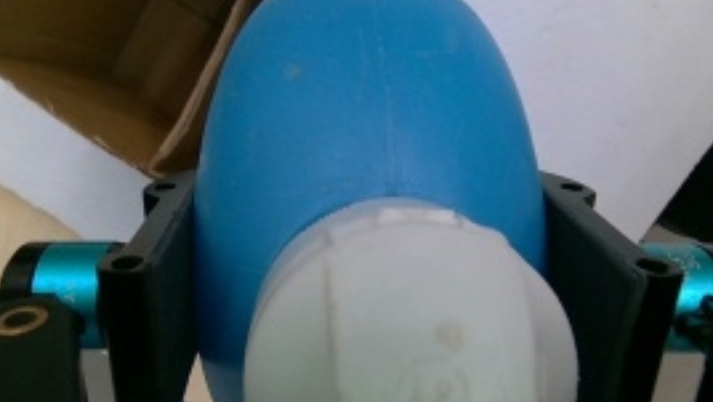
In camera coordinates, the bottle at pixel [360, 131] has a depth of eight centimetres.
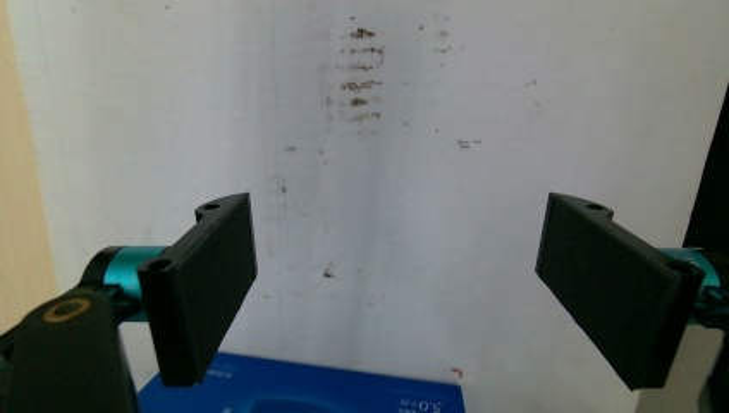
In camera coordinates, the smudges at pixel [358, 73] has a depth of twenty-six centimetres.
